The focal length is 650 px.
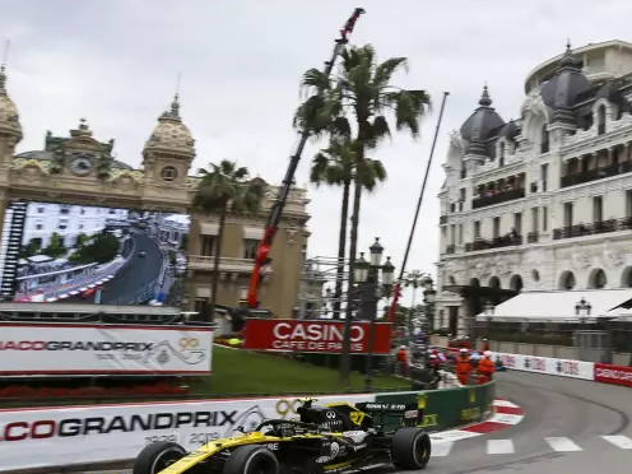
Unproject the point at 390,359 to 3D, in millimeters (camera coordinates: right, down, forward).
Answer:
(2953, 4863, 25644)

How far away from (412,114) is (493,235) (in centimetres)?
3183

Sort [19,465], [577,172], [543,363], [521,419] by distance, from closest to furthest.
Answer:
1. [19,465]
2. [521,419]
3. [543,363]
4. [577,172]

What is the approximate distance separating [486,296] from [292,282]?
1531cm

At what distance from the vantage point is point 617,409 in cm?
2137

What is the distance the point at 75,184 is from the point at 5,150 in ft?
18.9

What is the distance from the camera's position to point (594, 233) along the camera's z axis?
132 feet

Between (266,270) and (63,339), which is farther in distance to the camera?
(266,270)

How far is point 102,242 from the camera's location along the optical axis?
25.4m

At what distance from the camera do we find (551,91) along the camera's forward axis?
48.3m

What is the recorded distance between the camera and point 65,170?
157 feet

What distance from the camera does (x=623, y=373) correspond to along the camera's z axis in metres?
29.2

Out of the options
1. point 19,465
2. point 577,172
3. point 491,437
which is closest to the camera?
point 19,465

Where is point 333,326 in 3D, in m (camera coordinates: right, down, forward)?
(0.65, 3.37, 24.36)

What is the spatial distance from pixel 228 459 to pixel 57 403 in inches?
299

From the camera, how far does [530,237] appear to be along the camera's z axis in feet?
151

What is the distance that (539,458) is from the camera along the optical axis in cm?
1270

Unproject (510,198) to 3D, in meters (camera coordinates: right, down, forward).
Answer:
(14.93, -2.99, 49.32)

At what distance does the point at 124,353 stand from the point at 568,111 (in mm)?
39012

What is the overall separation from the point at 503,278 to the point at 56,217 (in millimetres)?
34353

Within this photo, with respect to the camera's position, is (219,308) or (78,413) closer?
(78,413)

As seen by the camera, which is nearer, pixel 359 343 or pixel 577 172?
pixel 359 343

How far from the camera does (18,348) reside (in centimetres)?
1509
